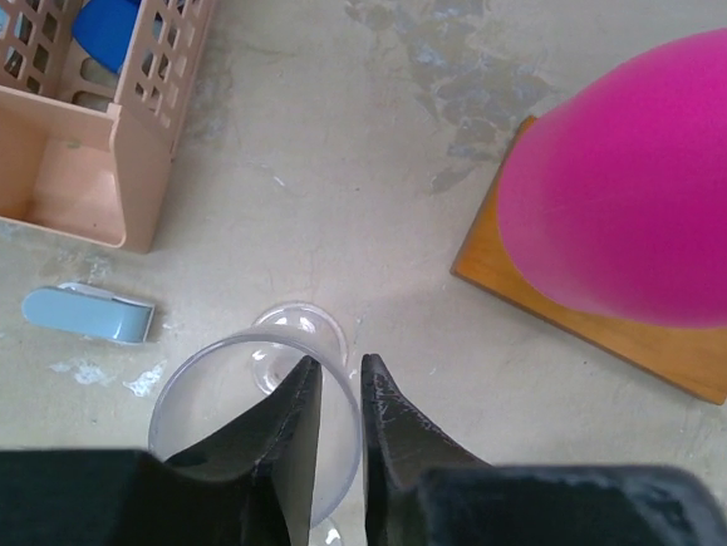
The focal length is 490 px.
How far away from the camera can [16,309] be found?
31.6 centimetres

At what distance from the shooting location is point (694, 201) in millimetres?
96

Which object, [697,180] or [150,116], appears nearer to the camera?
[697,180]

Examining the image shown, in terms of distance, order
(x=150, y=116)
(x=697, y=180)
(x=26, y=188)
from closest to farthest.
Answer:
(x=697, y=180), (x=150, y=116), (x=26, y=188)

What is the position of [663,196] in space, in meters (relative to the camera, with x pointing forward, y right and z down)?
(0.102, 0.063, -0.016)

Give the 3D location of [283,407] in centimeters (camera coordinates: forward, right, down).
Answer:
(10.0, -1.6, 2.7)

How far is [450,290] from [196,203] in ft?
0.60

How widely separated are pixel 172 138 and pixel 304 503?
0.28 metres

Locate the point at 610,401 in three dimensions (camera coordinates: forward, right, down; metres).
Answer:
(0.346, 0.178, 0.092)

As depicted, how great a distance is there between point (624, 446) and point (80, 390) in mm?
377

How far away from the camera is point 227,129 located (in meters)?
0.34

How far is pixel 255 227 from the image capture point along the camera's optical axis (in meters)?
0.33

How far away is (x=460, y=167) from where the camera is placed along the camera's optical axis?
346mm

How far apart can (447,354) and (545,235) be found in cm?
20.5

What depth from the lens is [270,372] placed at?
0.905 ft

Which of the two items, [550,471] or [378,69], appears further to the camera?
[378,69]

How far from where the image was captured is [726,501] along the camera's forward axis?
34.9 cm

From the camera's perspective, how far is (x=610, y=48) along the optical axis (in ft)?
1.19

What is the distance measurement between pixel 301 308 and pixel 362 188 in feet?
0.30

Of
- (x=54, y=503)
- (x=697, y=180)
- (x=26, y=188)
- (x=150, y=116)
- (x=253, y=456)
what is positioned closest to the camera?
(x=54, y=503)

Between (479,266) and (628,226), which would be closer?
(628,226)

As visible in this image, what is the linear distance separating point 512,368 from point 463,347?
0.126 feet

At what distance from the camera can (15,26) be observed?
273mm
